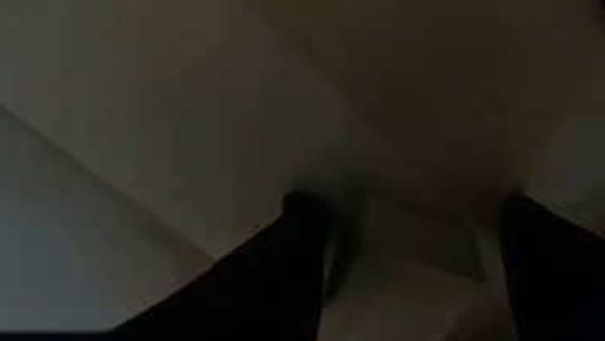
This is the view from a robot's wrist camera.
**At what distance from the camera does point (388, 281) appear? No need to be exact.**
11 cm.

**I'd like the distance from the camera to point (152, 9). No need to be exact.**
9 cm.

**What's the spatial distance between point (501, 79) and point (162, 218)? No need to be exact.**
7 cm.

**please estimate depth for point (162, 218)
No need to be exact.**
11 cm.

**Find the distance between point (501, 79) and the camera. No need to be exact.**
9 cm.

**How far does the camera sit from point (512, 80)? No need to be exact.**
9 cm.

**Would you say point (133, 115) lies more than 25 cm from where the camera is?**
No.

